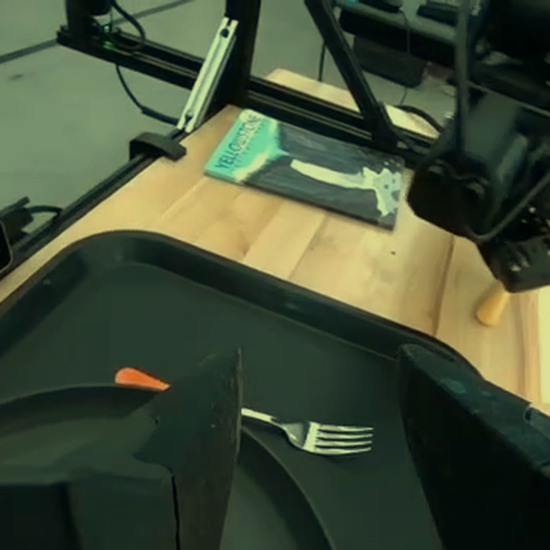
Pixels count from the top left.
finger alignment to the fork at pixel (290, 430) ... 0 cm to the left, then 15 cm down
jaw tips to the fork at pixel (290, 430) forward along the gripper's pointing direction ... 18 cm
